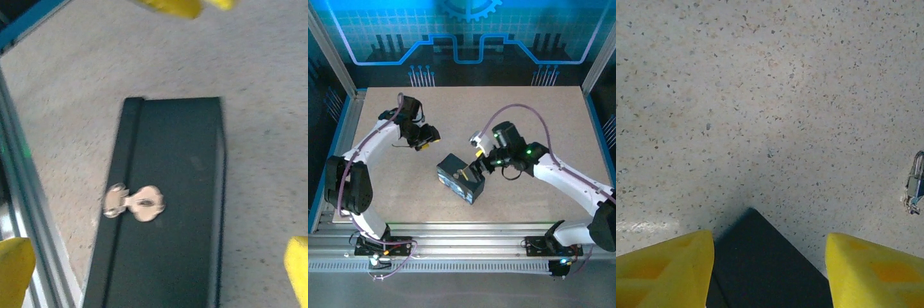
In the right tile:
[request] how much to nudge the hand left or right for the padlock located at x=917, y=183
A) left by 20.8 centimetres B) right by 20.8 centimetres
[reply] B)
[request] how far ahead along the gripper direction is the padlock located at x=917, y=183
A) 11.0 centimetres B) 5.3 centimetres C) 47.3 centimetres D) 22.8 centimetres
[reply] D)
